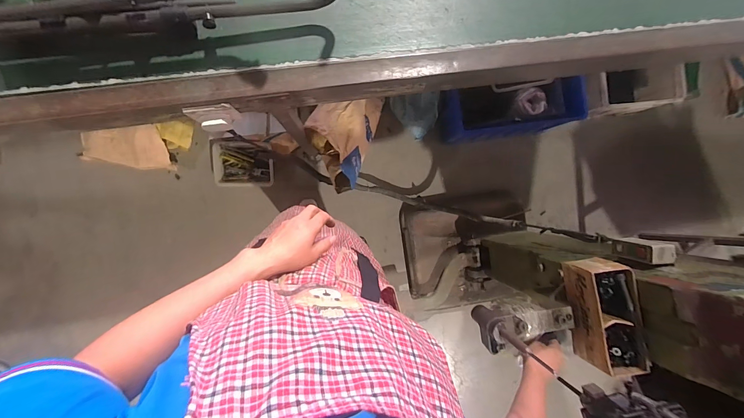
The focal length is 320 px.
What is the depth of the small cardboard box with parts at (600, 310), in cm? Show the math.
Endpoints: (594, 257), (615, 377)
Physical size ≈ 24.1 cm
Size in pixels = √((615 − 594)² + (377 − 257)²) = 122 px
Distance from the camera = focal length × physical size / size in pixels = 320 × 24.1 / 122 = 63.2 cm
